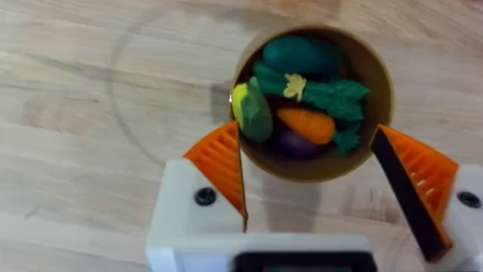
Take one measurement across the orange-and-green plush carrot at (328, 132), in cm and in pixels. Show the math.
True span ≈ 7.8 cm
Edge pixels: (277, 117), (358, 141)
Apparent span = √((358 - 277)² + (141 - 117)²) = 84 px
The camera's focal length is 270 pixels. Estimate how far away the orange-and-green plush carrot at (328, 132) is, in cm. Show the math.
Distance from the camera = focal length · true span / apparent span = 270 · 7.8 / 84 = 25.1 cm
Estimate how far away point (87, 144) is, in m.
0.361
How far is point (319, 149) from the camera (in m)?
0.272
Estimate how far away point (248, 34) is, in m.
0.328
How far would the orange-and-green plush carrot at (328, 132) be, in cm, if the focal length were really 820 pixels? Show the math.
Distance from the camera = focal length · true span / apparent span = 820 · 7.8 / 84 = 76.1 cm
